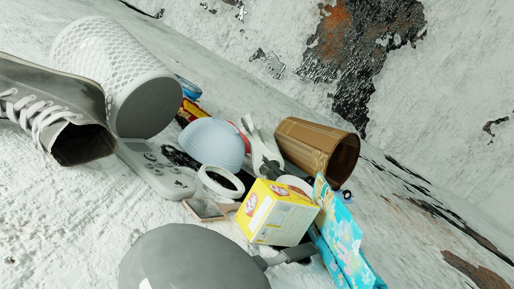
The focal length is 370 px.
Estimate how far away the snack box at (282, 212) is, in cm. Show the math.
Edge pixels: (293, 185), (258, 244)
Physical size parallel to the image plane: about 11.0 cm
Size in the image = sqrt((293 - 258)^2 + (244 - 185)^2) = 69 px
Depth = focal length * physical size / size in the image = 370 * 11.0 / 69 = 59.0 cm
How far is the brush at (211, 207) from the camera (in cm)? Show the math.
Edge pixels: (182, 203), (241, 203)
Physical size parallel to the image plane: about 9.4 cm
Size in the image = 241 - 182 = 59 px
Depth = focal length * physical size / size in the image = 370 * 9.4 / 59 = 58.9 cm
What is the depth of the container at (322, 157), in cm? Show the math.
Edge pixels: (279, 124), (354, 168)
Physical size parallel to the image plane: about 20.2 cm
Size in the image = sqrt((354 - 279)^2 + (168 - 124)^2) = 87 px
Depth = focal length * physical size / size in the image = 370 * 20.2 / 87 = 85.9 cm
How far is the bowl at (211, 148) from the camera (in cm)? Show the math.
Edge pixels: (178, 135), (244, 157)
Physical size parallel to the image plane: about 14.7 cm
Size in the image = sqrt((244 - 178)^2 + (157 - 135)^2) = 70 px
Depth = focal length * physical size / size in the image = 370 * 14.7 / 70 = 77.7 cm
